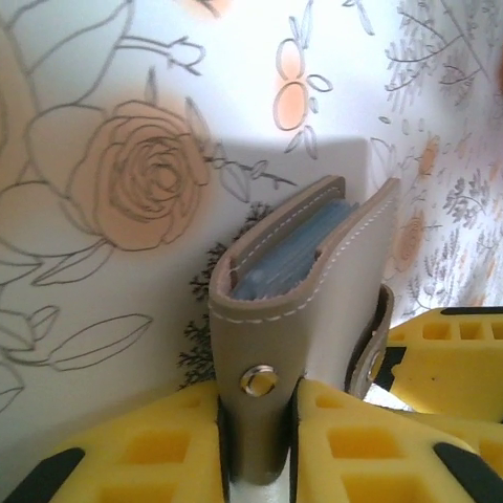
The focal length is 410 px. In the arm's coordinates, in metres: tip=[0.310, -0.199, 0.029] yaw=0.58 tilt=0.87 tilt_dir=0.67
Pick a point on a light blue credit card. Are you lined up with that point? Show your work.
Light blue credit card: at (283, 252)
Spot straight below the gripper: (212, 375)
Gap right in the picture ≈ 0.012 m
Gap up in the picture ≈ 0.033 m
Picture right, in the arm's axes = (cos(yaw), sin(yaw)) = (cos(0.58), sin(0.58)) = (0.836, 0.548)
Picture up, in the arm's axes = (-sin(yaw), cos(yaw)) = (-0.548, 0.836)
Move = gap right × picture right + gap up × picture up = 0.012 × (0.836, 0.548) + 0.033 × (-0.548, 0.836) = (-0.008, 0.034) m
Goal = tip + move = (0.310, -0.199) + (-0.008, 0.034) = (0.302, -0.165) m
Length of the move = √((-0.008)² + 0.034²) = 0.035 m
Lined up (within 0.02 m)? 0.035 ≥ 0.02, so no
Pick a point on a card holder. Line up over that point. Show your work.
Card holder: at (330, 262)
Spot straight below the gripper: (212, 375)
Gap right in the picture ≈ 0.007 m
Gap up in the picture ≈ 0.036 m
Picture right, in the arm's axes = (cos(yaw), sin(yaw)) = (cos(0.58), sin(0.58)) = (0.836, 0.548)
Picture up, in the arm's axes = (-sin(yaw), cos(yaw)) = (-0.548, 0.836)
Move = gap right × picture right + gap up × picture up = 0.007 × (0.836, 0.548) + 0.036 × (-0.548, 0.836) = (-0.014, 0.034) m
Goal = tip + move = (0.310, -0.199) + (-0.014, 0.034) = (0.296, -0.165) m
Length of the move = √((-0.014)² + 0.034²) = 0.037 m
Lined up before moving (within 0.02 m)? 0.037 ≥ 0.02, so no
